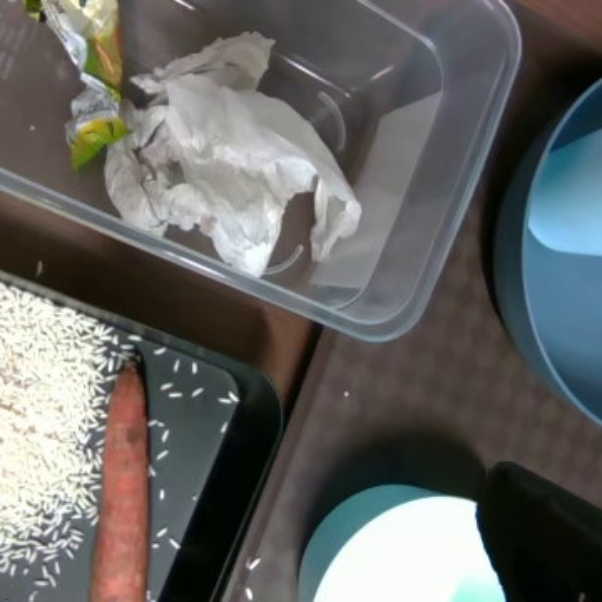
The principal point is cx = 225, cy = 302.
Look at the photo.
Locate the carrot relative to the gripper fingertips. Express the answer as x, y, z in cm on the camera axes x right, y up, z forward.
(-4.8, -8.4, 14.9)
